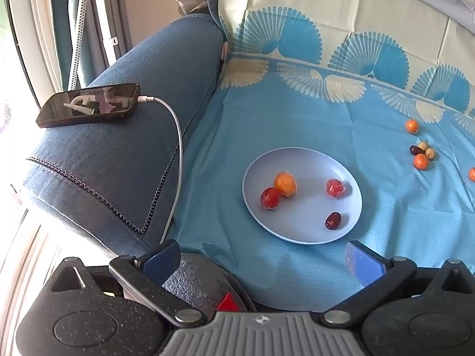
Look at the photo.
Turning the camera which way, right or left, would fail to move the phone toward the centre of the frame? right
A scan reads the image's pixels row by row starting from the top. Which does it reach first, the phone or the red fruit at column 270, row 197? the phone
In image pixels, stepping by dx = x of the phone minus x of the red fruit at column 270, row 197 moves you which way, right or left? left
